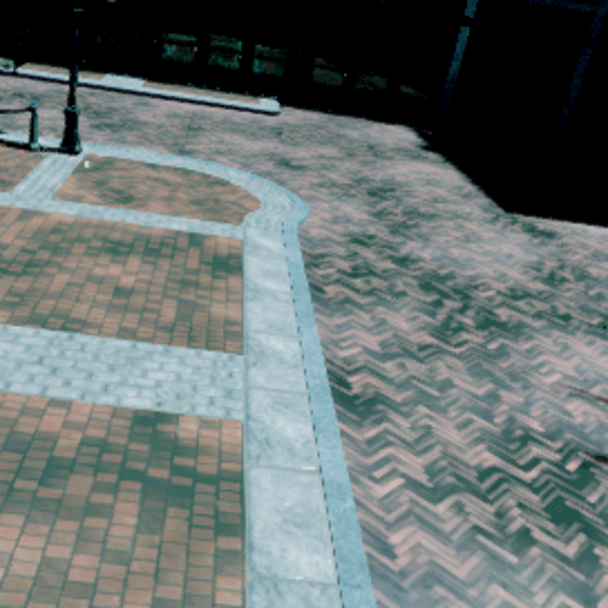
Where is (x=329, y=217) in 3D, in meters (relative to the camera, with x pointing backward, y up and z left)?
(-13.40, 1.57, -0.41)

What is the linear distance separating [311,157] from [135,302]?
1025 centimetres

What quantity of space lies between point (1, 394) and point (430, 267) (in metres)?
7.53

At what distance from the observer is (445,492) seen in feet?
21.0

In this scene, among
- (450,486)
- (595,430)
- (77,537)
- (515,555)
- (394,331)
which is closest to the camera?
(77,537)

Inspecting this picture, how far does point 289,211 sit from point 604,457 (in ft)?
24.0

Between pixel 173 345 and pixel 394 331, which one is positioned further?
pixel 394 331

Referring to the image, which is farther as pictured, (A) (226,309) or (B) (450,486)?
(A) (226,309)

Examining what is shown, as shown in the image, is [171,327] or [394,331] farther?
[394,331]

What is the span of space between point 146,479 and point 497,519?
9.84 ft

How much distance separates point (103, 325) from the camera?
775cm

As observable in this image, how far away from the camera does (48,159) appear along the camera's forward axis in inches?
517

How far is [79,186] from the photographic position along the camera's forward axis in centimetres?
1207

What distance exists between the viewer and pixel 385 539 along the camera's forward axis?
5682mm

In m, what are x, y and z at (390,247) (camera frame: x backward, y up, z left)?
(-12.48, 0.95, -1.41)

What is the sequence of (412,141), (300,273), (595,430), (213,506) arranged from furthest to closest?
(412,141), (300,273), (595,430), (213,506)

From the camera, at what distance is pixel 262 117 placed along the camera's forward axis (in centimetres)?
2163

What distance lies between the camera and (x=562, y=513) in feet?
21.3

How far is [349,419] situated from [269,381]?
90cm

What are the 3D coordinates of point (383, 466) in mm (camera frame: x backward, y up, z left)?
(-6593, -1495, -699)

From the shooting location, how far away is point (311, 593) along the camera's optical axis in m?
4.82

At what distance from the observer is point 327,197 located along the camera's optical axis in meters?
14.7

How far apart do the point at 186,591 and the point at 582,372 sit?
6366mm
